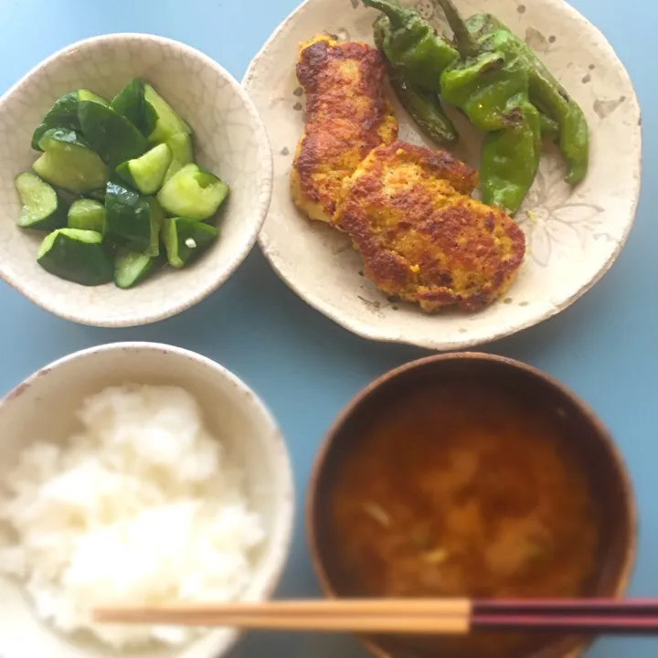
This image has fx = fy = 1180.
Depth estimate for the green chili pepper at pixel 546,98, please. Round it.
52 centimetres

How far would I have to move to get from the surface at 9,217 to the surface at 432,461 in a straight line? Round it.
20 centimetres

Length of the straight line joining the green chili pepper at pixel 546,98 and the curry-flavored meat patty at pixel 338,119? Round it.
9 centimetres

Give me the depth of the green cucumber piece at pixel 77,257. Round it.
48 centimetres

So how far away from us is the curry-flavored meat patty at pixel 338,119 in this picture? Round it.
51 centimetres

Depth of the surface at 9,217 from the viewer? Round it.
49 centimetres

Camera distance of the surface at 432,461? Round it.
44 centimetres

